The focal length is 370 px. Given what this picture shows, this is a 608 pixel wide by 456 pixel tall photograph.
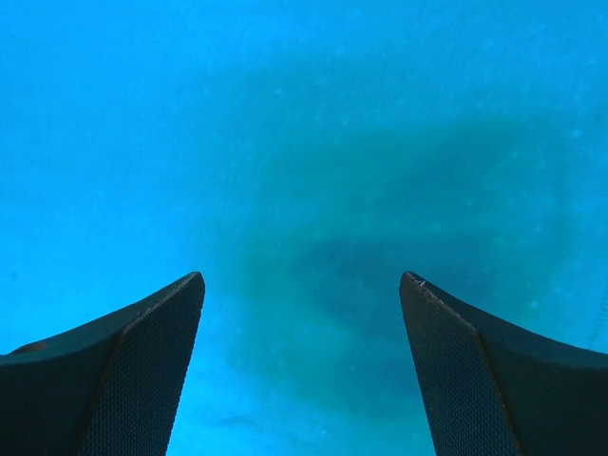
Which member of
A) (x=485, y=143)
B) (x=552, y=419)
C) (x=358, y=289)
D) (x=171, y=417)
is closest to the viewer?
(x=552, y=419)

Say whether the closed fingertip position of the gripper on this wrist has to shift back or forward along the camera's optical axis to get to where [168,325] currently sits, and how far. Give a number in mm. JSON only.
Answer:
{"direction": "back", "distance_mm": 38}

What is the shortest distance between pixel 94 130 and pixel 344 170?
0.442ft

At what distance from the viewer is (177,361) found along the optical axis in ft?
0.389

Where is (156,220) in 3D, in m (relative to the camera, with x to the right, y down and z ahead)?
(-0.077, -0.006, 0.194)

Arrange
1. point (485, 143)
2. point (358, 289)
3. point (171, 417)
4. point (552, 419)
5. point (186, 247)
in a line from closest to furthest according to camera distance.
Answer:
point (552, 419)
point (171, 417)
point (485, 143)
point (358, 289)
point (186, 247)

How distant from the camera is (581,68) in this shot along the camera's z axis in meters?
0.126

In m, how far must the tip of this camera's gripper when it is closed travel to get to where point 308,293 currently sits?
0.028

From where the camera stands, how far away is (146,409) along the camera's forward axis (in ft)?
0.318

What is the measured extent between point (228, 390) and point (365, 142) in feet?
0.485

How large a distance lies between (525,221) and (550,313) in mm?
38

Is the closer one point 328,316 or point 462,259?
point 462,259

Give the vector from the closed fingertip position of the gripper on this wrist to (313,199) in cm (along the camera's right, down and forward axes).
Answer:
(0.6, -3.3, 1.6)

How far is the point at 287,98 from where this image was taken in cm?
15.9

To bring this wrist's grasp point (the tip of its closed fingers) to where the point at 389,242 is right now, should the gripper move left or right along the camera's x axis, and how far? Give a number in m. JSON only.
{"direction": "right", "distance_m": 0.037}

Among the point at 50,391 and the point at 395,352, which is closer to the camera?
the point at 50,391

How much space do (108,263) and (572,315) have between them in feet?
0.737

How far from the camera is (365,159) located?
0.507ft

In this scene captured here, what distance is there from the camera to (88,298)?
220 millimetres

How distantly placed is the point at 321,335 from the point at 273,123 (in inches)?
3.95

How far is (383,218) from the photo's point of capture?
0.157 meters

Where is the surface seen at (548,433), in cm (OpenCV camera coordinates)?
(4.1, 3.4, 6.1)

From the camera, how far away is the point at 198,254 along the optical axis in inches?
7.47

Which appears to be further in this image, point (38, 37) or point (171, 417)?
point (38, 37)

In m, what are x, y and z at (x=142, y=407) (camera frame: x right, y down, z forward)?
(-0.041, 0.044, 0.094)

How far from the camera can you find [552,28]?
4.95 inches

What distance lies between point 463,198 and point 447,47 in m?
0.057
